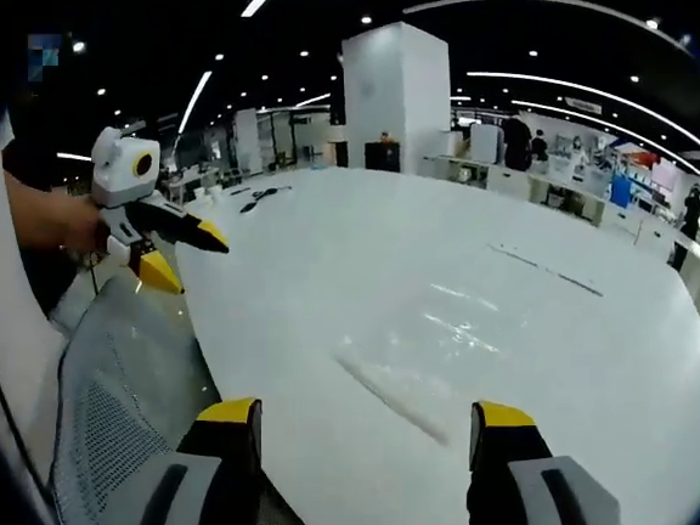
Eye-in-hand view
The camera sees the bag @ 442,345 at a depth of 29 cm.
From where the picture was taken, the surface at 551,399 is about 19 cm away.
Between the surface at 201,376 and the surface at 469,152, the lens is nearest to the surface at 201,376.
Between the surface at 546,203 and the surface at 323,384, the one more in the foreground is the surface at 323,384.
